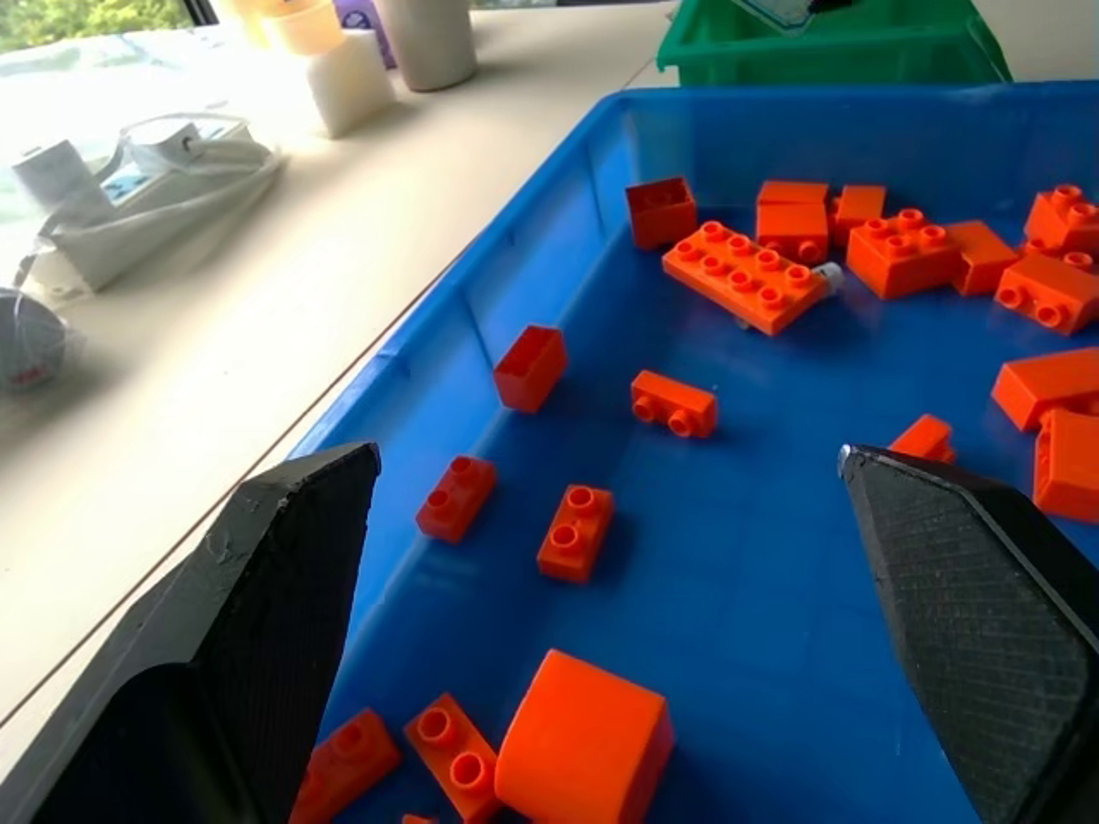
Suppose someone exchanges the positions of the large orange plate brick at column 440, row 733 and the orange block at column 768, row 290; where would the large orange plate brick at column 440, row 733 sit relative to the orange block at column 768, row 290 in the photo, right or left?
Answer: right
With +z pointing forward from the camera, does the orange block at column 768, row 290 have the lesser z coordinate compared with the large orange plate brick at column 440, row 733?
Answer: no
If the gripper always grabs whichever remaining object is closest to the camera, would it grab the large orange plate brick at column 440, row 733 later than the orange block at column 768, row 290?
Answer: no
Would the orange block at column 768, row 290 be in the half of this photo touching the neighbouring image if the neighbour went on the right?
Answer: yes
